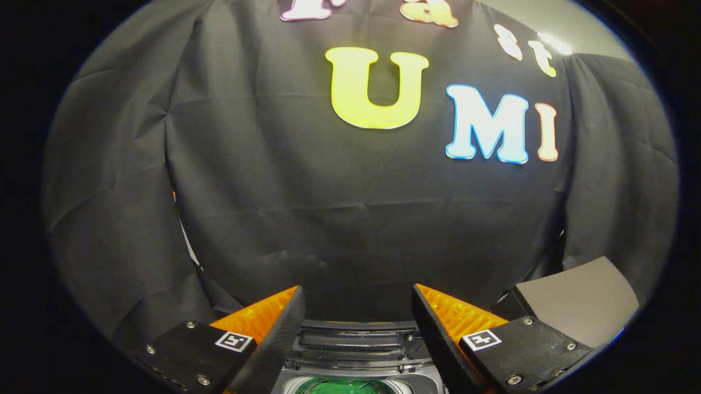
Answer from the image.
Which is the closer of the two, pixel column 189, row 200 or the black cloth wall at pixel column 357, row 217? -> pixel column 189, row 200
Report the depth value at pixel column 534, row 175. (Unit: millimetres) -> 680 millimetres
From this vantage point, how far off is pixel column 453, row 351 in millimetres? -> 61 millimetres
distance camera pixel column 322, row 129
(Unit: millimetres) -> 632 millimetres
How far away does pixel column 291, row 107 sit from the point where this was shot in millimetres? -> 585 millimetres
How far would I have to move to get from the black cloth wall at pixel column 357, row 217 to pixel column 322, row 129 in a straight line in millimetres? -> 340 millimetres
How far away from the viewer does pixel column 225, row 296 sit in millimetres? -> 632 millimetres
So how far away from us is pixel column 369, row 187 in this picture in millimetres? -> 701 millimetres
